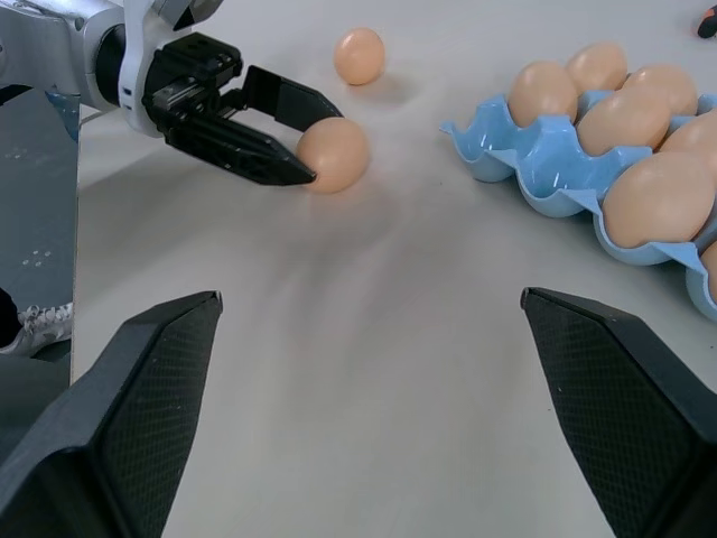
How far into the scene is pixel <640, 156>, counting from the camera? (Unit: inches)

approx. 9 inches

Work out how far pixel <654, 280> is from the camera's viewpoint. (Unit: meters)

approx. 0.21 meters

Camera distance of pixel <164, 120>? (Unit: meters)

approx. 0.23 meters

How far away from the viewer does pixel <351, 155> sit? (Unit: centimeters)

approx. 25 centimeters

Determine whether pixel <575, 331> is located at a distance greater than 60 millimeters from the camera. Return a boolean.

true

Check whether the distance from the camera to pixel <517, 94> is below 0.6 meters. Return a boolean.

true

